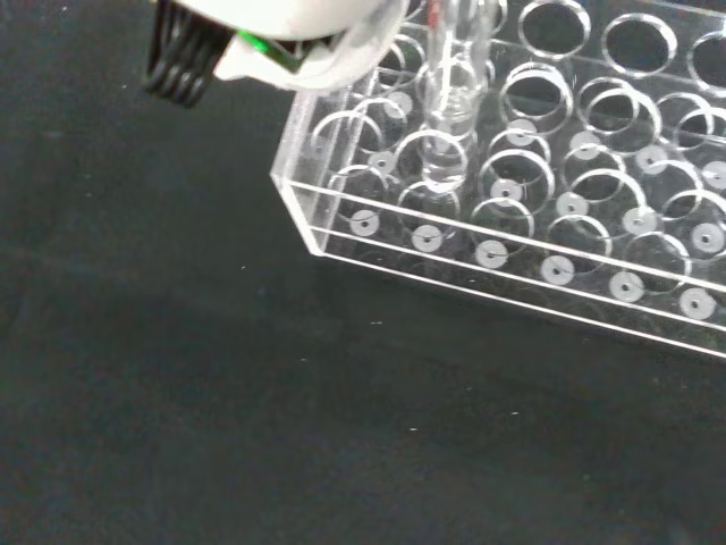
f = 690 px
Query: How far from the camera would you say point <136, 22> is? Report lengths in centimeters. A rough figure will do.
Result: approximately 29 centimeters
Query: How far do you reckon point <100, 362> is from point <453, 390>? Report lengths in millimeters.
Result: approximately 130 millimeters
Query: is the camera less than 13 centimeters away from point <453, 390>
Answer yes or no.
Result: no
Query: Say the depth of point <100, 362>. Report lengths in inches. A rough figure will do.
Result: approximately 10 inches
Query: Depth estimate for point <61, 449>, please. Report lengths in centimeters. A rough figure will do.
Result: approximately 25 centimeters
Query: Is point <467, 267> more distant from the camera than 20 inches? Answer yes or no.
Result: no
